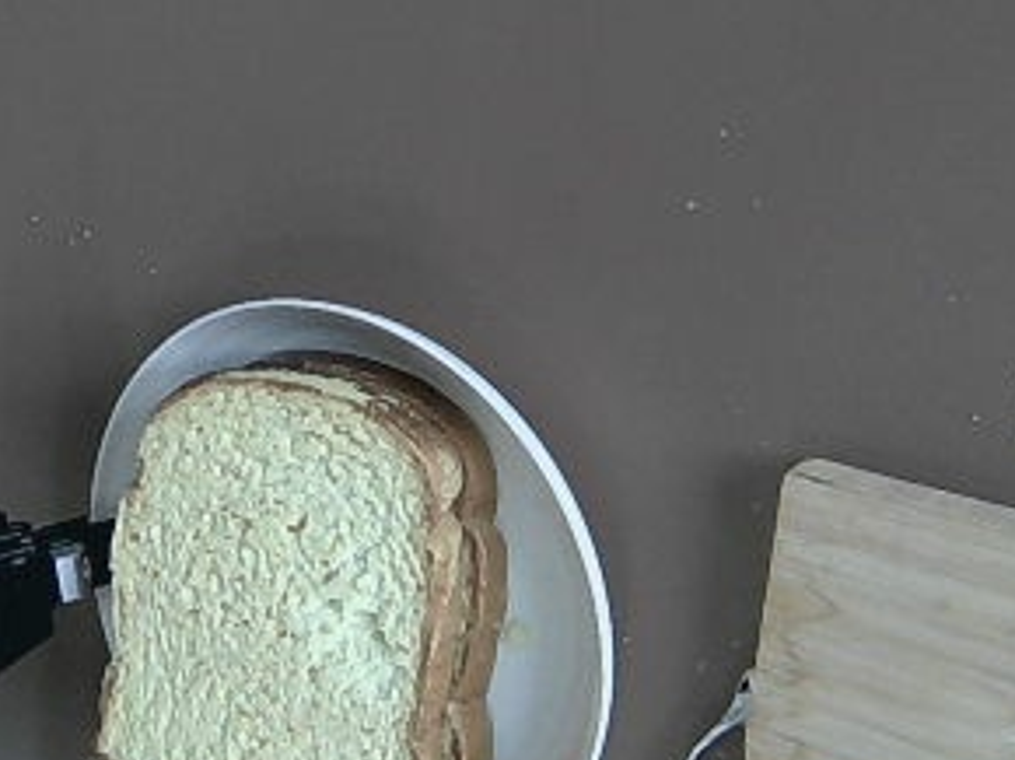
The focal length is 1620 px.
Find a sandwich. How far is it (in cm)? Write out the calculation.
Location: (281, 604)
Opposite edges: (114, 595), (501, 621)
Size in pixels = √((501 - 114)² + (621 - 595)²) = 388 px
Real size ≈ 12.6 cm
Depth = focal length · real size / size in pixels = 1620 · 12.6 / 388 = 52.6 cm
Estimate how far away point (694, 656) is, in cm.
46.6
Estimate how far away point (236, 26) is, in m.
0.548
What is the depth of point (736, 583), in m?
0.455
